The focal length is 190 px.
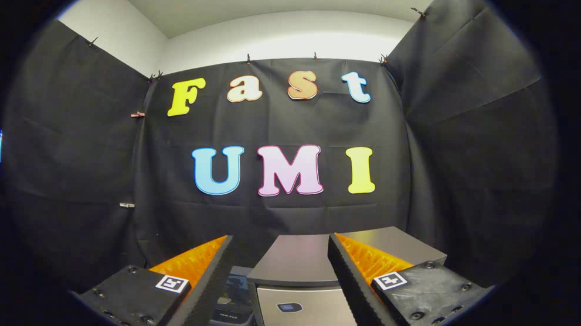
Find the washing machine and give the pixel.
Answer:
(306, 304)

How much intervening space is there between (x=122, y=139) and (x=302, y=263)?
1.41 meters

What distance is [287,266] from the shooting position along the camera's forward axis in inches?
13.97

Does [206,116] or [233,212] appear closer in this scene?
[233,212]

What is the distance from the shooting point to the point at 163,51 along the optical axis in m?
1.65

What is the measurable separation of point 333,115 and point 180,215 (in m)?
1.17

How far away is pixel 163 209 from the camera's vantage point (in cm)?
100.0

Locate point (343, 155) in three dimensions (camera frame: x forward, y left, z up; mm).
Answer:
(1061, -299, 48)

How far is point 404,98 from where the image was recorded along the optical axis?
3.273 ft

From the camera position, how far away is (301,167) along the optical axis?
105.5 cm

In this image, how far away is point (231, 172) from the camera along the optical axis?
105.5cm

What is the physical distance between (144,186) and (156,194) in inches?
4.94

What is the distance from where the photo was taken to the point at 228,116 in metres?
1.13

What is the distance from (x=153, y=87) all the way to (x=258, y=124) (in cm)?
110.5

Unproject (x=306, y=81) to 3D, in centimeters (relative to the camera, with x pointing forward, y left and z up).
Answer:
(117.9, -11.5, 63.0)

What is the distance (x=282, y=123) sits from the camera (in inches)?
43.88

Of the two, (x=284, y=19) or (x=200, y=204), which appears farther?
(x=284, y=19)

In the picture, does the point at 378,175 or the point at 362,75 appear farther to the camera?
the point at 362,75
